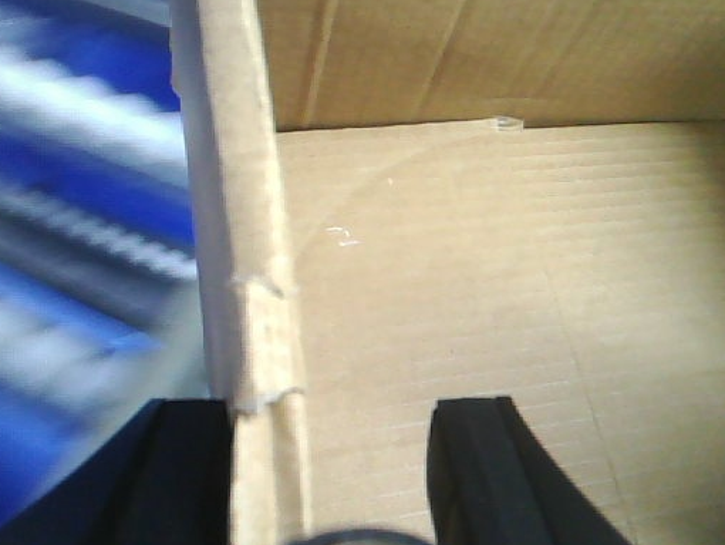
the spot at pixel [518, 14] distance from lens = 0.293 m
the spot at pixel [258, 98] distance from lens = 0.112 m
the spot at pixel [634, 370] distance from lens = 0.321 m
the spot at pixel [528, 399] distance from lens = 0.303 m
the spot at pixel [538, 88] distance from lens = 0.342 m
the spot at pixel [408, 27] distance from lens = 0.289 m
